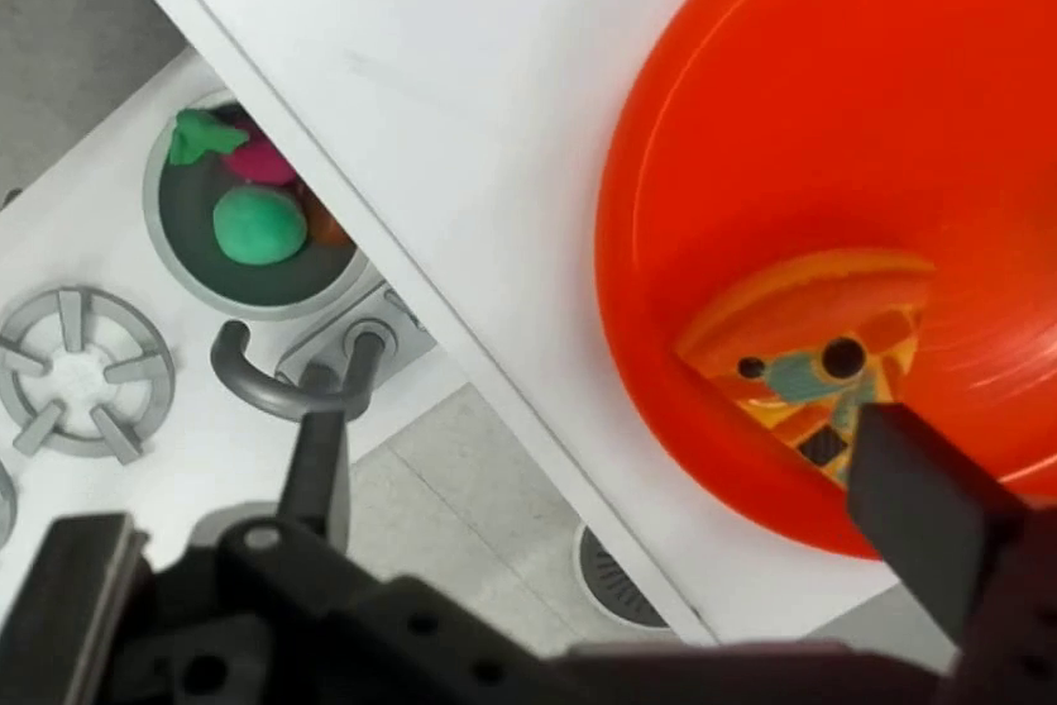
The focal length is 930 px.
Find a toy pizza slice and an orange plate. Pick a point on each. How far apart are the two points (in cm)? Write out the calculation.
Toy pizza slice: pixel (799, 343), depth ~ 23.9 cm
Orange plate: pixel (940, 86), depth ~ 23.5 cm
Difference across the image ~ 7.3 cm
Depth difference = 23.9 - 23.5 = 0.4 cm
Straight-line distance = sqrt(difference across the image**2 + depth difference**2) = sqrt(7.3**2 + 0.4**2) = 7.3 cm
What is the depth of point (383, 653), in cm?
8.7
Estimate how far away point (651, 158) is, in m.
0.243
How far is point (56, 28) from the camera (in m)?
1.075
